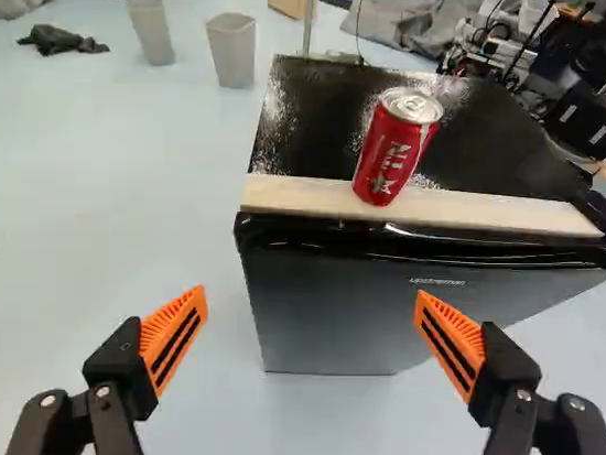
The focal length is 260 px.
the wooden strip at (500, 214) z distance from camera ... 302mm
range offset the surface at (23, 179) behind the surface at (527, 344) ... 266mm
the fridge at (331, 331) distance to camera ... 492mm
